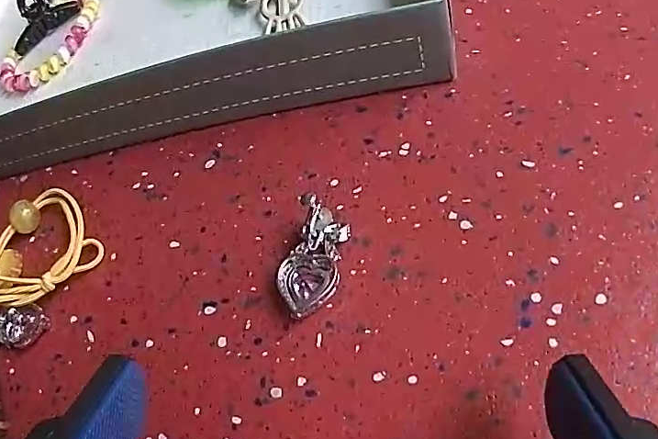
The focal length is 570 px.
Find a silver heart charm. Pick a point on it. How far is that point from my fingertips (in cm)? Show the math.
Where the fingertips would meet: at (346, 367), depth ≈ 12.9 cm
Silver heart charm: at (309, 271), depth ≈ 16.4 cm
Forward = object depth - fingertip depth = 16.4 - 12.9 = 3.5 cm
Right of the fingertips ≈ -1.1 cm
Down from the fingertips ≈ -1.9 cm
Straight-line distance = sqrt(forward^2 + right^2 + down^2) = sqrt(3.5^2 + (-1.1)^2 + (-1.9)^2) = 4.1 cm
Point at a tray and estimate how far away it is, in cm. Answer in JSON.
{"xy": [391, 34], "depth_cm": 17.7}
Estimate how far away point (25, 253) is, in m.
0.201
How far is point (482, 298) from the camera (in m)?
0.153
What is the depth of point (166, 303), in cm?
17.5
